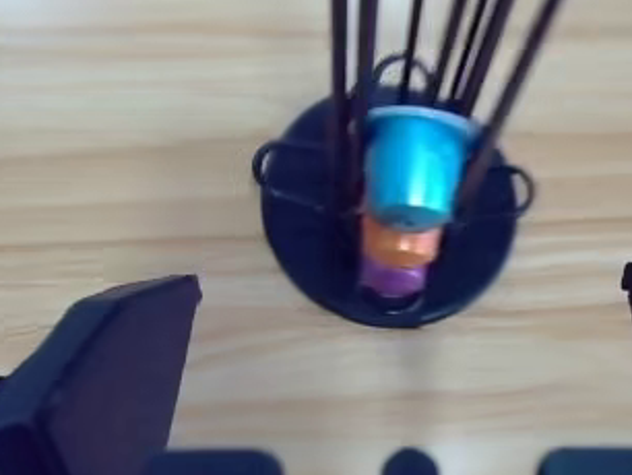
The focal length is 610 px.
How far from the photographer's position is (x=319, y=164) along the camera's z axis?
269 millimetres

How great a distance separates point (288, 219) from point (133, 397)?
6.60 inches

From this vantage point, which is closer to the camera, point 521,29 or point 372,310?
point 372,310

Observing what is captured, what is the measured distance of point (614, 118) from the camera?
0.931ft

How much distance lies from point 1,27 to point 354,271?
190 mm

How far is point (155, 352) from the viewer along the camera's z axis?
0.11 meters

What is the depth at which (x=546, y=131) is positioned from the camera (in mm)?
282

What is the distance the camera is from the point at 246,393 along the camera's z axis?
245 mm

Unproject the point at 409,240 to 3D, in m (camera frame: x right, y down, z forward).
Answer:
(0.029, 0.001, 0.190)

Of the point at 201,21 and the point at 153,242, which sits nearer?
the point at 153,242

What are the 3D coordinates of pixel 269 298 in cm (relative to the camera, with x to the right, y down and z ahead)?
(-1.9, 2.5, 25.9)

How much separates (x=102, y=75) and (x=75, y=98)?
0.01 metres

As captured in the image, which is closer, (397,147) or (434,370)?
(397,147)

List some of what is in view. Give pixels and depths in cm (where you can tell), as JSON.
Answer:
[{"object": "black wire capsule rack", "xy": [395, 207]}, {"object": "blue capsule", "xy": [418, 164], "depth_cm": 16.1}]

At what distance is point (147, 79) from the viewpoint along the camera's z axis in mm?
294

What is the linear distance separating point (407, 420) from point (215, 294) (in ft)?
0.31

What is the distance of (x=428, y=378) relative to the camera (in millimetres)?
245

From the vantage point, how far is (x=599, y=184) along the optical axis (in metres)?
0.27
